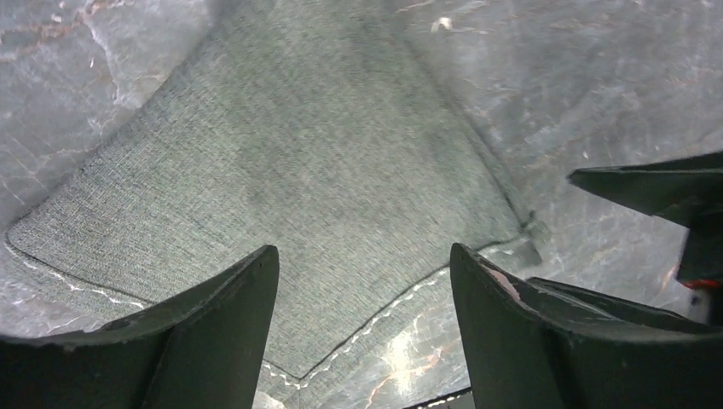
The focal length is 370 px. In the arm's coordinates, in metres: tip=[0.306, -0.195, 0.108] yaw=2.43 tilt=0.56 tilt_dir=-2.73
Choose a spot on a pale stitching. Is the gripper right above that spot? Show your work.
Pale stitching: pixel (19, 256)
Where the gripper would land: (322, 178)
Error right in the image ≈ -0.177 m
Error up in the image ≈ -0.032 m
Image right, in the arm's axes = (cos(yaw), sin(yaw)) = (cos(2.43), sin(2.43)) = (-0.757, 0.653)
Image up, in the arm's axes = (-sin(yaw), cos(yaw)) = (-0.653, -0.757)
Move = error right × image right + error up × image up = -0.177 × (-0.757, 0.653) + (-0.032) × (-0.653, -0.757) = (0.155, -0.091) m
Goal = tip + move = (0.306, -0.195) + (0.155, -0.091) = (0.461, -0.286) m
Distance to move = √(0.155² + (-0.091)²) = 0.180 m
Lined up (within 0.02 m)? 0.180 ≥ 0.02, so no
